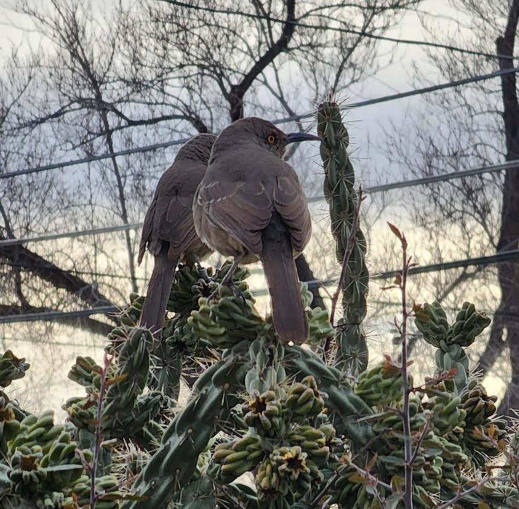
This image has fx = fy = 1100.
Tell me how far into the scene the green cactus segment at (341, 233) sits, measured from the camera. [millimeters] Roughly 1092 millimeters.
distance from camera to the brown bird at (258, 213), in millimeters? The brown bird at (258, 213) sits about 1090 millimeters away.
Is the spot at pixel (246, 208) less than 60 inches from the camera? yes
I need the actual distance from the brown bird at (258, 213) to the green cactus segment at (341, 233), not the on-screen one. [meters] Just about 0.085 meters.
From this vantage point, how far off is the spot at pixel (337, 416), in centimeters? It's about 82.3 centimeters away.
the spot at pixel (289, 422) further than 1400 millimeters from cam no
